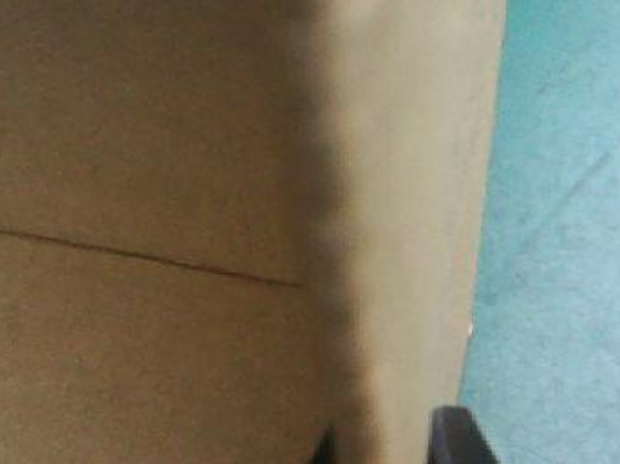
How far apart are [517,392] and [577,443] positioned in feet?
0.060

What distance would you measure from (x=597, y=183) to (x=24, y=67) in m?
0.142

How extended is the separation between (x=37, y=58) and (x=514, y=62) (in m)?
0.124

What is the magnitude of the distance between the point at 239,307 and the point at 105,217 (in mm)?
36

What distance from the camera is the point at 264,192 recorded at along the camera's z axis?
194mm

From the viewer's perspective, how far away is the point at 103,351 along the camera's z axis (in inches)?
8.03

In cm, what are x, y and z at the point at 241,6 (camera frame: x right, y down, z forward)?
(-1.4, -4.7, 19.0)

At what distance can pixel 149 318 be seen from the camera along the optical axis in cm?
20.2

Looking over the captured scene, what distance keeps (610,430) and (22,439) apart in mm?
136

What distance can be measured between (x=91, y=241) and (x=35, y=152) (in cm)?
2.3

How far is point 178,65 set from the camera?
0.640 ft

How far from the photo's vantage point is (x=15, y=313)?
207 mm

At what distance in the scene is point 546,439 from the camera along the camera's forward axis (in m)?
0.210

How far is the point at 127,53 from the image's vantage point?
0.197m

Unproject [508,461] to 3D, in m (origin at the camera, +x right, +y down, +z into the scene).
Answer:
(0.047, 0.055, 0.210)

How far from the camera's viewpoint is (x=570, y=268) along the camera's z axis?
22.3 cm

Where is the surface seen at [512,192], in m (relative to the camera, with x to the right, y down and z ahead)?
(0.054, -0.011, 0.233)

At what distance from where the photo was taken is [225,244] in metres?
0.198
